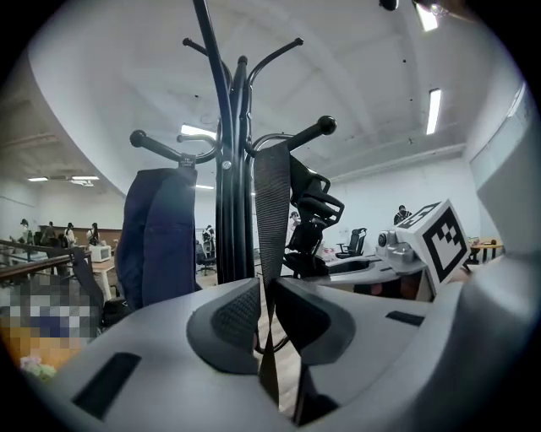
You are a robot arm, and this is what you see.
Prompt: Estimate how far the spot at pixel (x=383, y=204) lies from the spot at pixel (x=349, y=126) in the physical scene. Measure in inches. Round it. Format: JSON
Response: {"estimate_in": 92}

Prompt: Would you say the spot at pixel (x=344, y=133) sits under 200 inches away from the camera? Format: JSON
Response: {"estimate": true}

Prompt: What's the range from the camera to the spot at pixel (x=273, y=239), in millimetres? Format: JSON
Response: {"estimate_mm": 110}

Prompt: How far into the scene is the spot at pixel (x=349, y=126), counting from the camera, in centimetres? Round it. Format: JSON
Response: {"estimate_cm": 251}

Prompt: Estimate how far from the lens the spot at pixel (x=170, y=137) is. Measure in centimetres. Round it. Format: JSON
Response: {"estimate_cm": 220}

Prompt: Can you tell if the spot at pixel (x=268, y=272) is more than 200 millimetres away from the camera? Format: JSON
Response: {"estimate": false}

